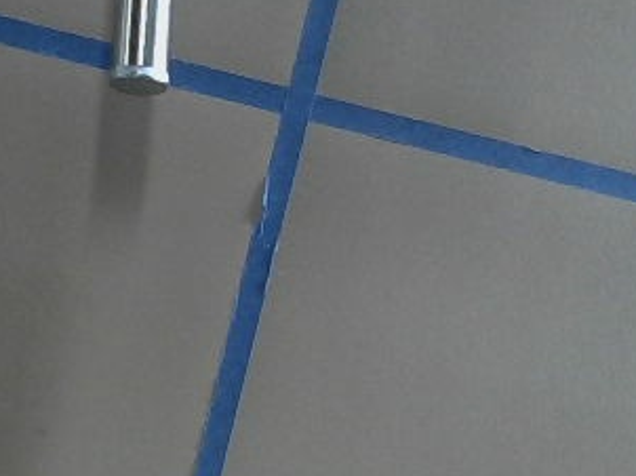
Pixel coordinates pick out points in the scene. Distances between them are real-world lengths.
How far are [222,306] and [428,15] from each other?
0.131 m

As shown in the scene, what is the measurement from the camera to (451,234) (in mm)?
368

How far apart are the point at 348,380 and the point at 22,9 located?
0.180 metres

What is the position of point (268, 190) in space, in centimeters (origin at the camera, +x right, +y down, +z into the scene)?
(-1.8, -1.7, 35.7)

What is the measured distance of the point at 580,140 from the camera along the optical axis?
378 mm

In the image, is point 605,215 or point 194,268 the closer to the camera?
point 194,268

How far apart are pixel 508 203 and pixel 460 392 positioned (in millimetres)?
72

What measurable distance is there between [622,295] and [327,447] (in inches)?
4.87

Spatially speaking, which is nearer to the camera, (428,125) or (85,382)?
(85,382)

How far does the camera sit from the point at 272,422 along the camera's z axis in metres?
0.354

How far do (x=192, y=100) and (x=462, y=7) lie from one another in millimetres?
106

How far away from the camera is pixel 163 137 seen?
35.1 centimetres

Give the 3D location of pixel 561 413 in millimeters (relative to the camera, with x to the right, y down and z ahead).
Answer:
(89, 65, 373)

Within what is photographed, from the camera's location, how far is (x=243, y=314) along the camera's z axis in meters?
0.354

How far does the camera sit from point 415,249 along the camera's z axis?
0.366 m

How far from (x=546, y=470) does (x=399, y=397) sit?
2.43 inches

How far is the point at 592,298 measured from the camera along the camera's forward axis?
0.377 m

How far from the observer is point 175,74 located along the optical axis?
0.353 m

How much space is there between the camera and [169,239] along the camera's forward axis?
1.150 ft

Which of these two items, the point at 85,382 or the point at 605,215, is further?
the point at 605,215

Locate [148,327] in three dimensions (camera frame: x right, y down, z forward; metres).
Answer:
(-0.061, 0.032, 0.348)
